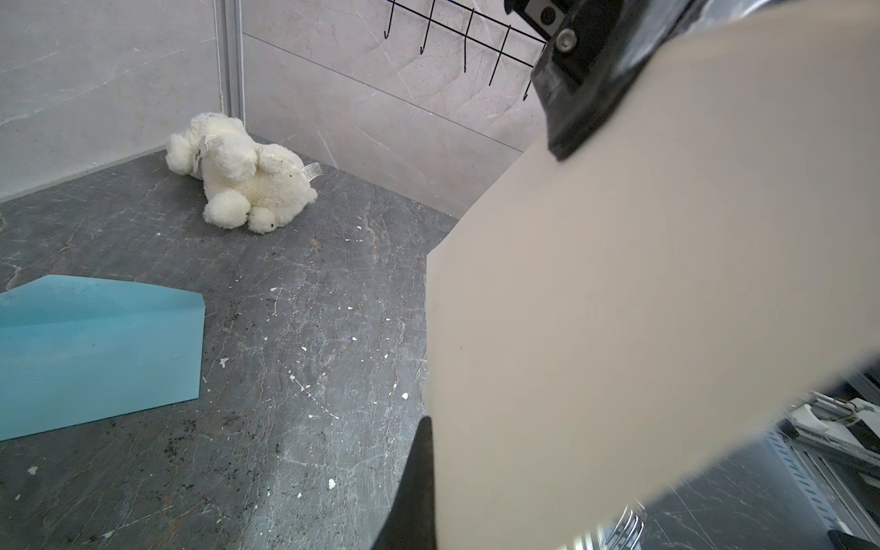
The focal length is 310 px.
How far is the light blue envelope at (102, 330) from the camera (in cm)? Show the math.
True size ≈ 12.7 cm
Opposite edges: (102, 279), (102, 418)
Size in the image = 418 − 279 = 139 px
Depth = focal length × true size ÷ size in the image = 310 × 12.7 ÷ 139 = 28.3 cm
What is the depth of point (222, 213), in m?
0.44
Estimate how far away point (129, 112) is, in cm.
52.6
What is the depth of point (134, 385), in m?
0.29
